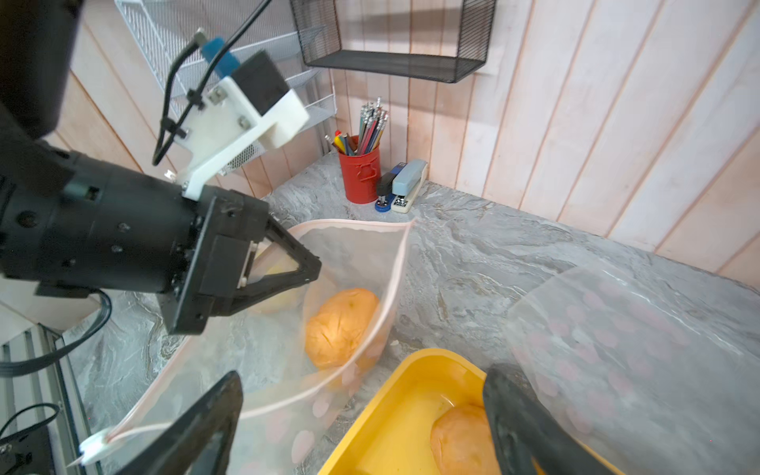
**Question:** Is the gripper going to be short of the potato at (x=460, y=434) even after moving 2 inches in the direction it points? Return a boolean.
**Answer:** true

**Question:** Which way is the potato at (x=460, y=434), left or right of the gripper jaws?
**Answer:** right

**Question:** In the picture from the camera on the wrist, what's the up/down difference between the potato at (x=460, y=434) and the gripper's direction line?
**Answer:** down 7.7 inches

